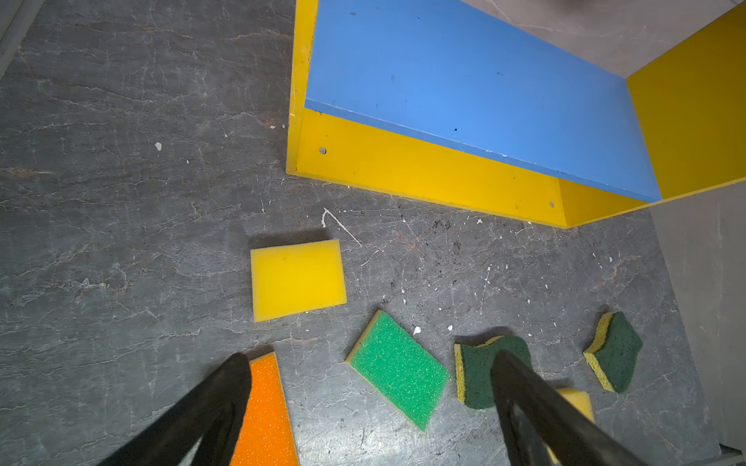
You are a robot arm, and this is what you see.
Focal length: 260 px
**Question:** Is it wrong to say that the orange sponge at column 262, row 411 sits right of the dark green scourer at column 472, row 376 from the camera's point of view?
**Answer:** yes

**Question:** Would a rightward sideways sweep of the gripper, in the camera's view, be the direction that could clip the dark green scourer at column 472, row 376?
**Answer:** yes

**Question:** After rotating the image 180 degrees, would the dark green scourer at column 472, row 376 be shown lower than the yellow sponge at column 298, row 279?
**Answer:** no

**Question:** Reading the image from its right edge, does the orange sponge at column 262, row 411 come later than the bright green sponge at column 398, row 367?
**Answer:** yes

